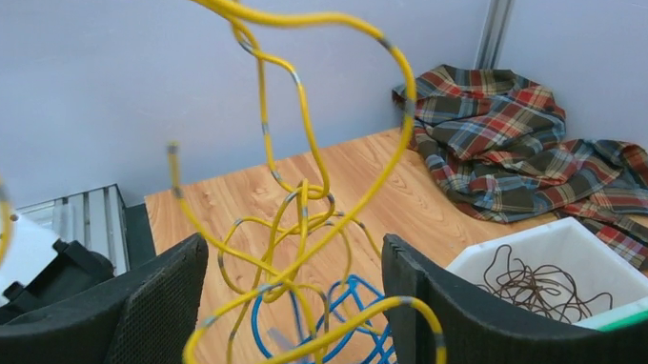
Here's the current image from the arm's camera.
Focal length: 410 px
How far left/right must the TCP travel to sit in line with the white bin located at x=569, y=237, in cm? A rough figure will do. Looks like 29 centimeters right.
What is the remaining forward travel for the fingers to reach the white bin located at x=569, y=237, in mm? 176 millimeters ahead.
